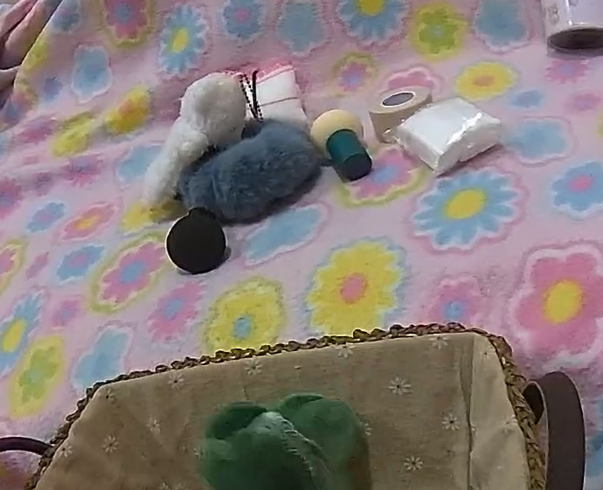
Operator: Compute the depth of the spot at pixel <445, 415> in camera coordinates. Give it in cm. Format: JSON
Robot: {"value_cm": 30.4}
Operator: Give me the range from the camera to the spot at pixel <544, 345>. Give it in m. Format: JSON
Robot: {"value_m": 0.286}
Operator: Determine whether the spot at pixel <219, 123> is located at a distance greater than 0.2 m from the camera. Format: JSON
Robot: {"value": true}
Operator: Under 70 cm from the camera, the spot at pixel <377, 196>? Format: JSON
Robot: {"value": true}
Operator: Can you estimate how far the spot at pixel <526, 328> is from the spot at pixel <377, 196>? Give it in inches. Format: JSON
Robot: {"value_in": 5.9}
